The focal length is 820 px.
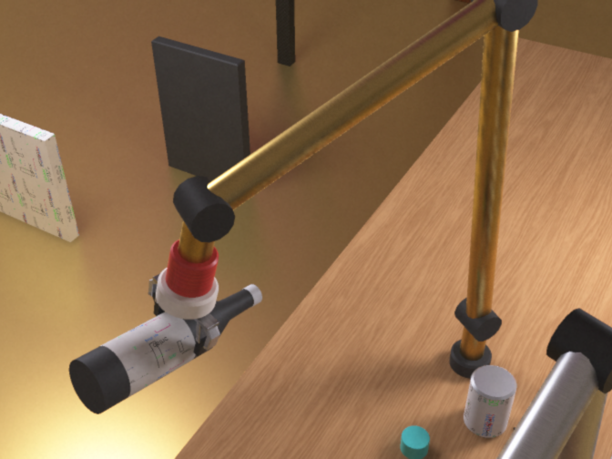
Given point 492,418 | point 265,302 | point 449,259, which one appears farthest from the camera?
point 265,302

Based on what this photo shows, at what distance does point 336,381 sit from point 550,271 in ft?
1.761

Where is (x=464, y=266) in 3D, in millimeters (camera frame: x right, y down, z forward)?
(332, 78, 1734)

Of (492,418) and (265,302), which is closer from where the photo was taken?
(492,418)

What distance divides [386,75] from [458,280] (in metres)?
0.797

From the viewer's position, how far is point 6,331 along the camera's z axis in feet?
7.961

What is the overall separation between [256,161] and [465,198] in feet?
3.387

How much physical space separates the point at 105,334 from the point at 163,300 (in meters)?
1.458

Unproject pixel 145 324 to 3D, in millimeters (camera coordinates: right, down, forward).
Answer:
(-214, 127, 1079)

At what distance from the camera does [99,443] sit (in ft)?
6.970

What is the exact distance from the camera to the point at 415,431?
1381 millimetres

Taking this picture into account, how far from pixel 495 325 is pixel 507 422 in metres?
0.164

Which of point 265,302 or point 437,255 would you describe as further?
point 265,302

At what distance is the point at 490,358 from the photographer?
1.500 meters

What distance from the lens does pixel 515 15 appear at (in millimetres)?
1020

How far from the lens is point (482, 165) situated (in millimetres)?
1199

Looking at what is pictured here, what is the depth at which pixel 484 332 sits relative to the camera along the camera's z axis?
4.692ft

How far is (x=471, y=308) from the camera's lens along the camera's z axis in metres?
1.412

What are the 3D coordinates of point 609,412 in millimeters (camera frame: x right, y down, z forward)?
(529, 319, 1450)

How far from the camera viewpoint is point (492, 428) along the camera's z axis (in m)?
1.386

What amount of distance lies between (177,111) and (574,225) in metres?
1.519

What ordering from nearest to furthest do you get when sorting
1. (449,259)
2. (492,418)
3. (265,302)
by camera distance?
(492,418), (449,259), (265,302)
